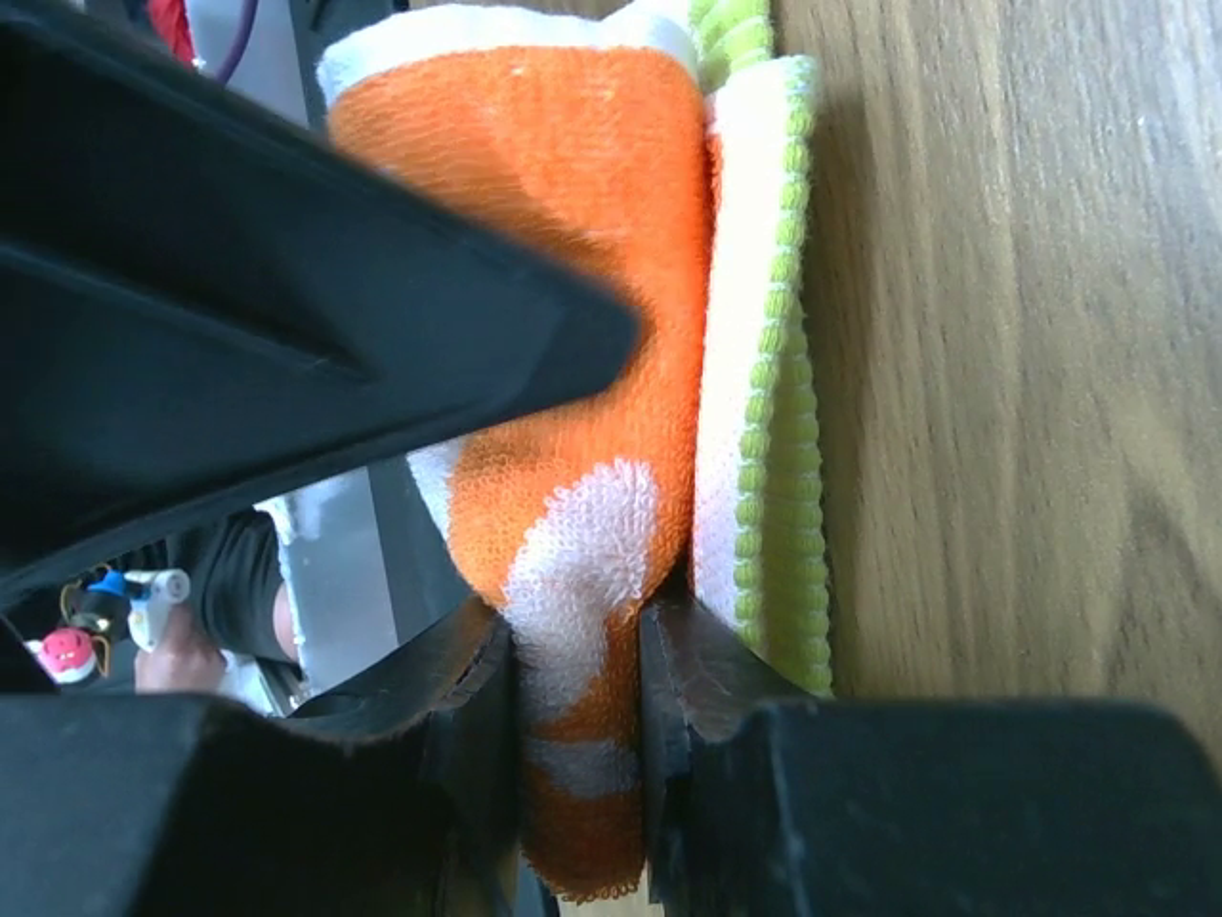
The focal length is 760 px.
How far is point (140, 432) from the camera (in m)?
0.092
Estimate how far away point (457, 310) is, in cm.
9.4
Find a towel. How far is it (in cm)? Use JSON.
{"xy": [566, 132], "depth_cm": 9.6}
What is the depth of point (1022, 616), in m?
0.088
